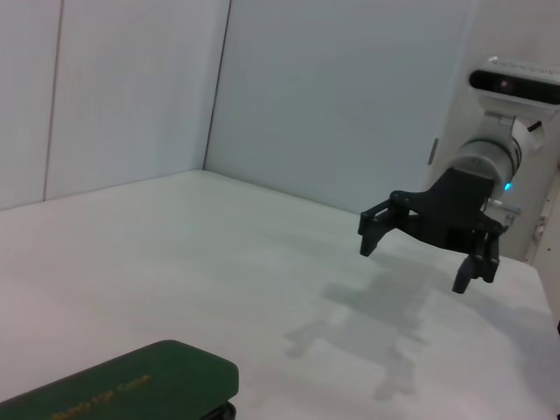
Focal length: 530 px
[request] How far from the camera would you say point (115, 341) is? I need it in cm.
[reply] 39.3 cm
[request] What's the range from the camera to point (270, 372)? I need it in cm.
[reply] 39.5 cm
[request] Depth of point (135, 71) minus depth of point (73, 59)? I need it in cm.
[reply] 11.2 cm
[request] I want the depth gap: how far behind point (464, 248) is point (276, 51)? I need it in cm.
[reply] 45.0 cm
[request] Distance of point (488, 291) from the lens? I need it in cm.
[reply] 66.4 cm
[request] In the actual world, point (115, 341) is how far from point (270, 372)? I need it in cm.
[reply] 11.7 cm
[request] What's the spatial distance between point (276, 51) and point (135, 71)? I need it in cm.
[reply] 28.1 cm
